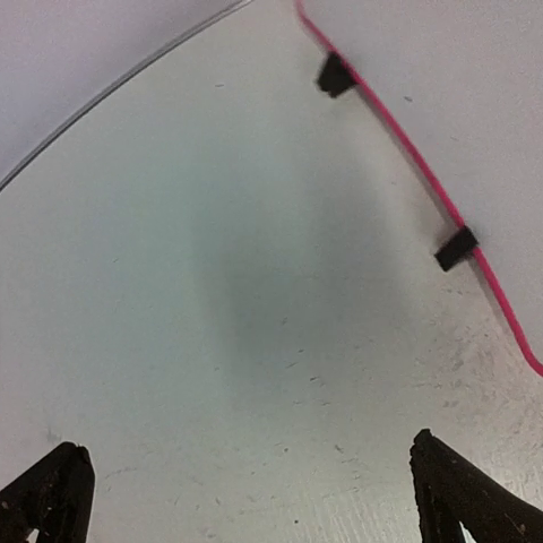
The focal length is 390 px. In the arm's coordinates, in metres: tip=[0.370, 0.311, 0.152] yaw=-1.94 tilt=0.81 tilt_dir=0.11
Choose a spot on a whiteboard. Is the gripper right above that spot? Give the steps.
Whiteboard: pixel (496, 91)
Spot straight below the gripper: (358, 406)
Error right in the picture ≈ 0.127 m
Error up in the picture ≈ 0.210 m
Picture right, in the arm's axes = (cos(yaw), sin(yaw)) = (cos(-1.94), sin(-1.94)) = (-0.361, -0.933)
Picture up, in the arm's axes = (-sin(yaw), cos(yaw)) = (0.933, -0.361)
Move = error right × picture right + error up × picture up = 0.127 × (-0.361, -0.933) + 0.210 × (0.933, -0.361) = (0.150, -0.194) m
New position = tip + move = (0.370, 0.311) + (0.150, -0.194) = (0.520, 0.117) m
Length of the move = √(0.150² + (-0.194)²) = 0.245 m
Lined up (within 0.02 m)? 0.245 ≥ 0.02, so no
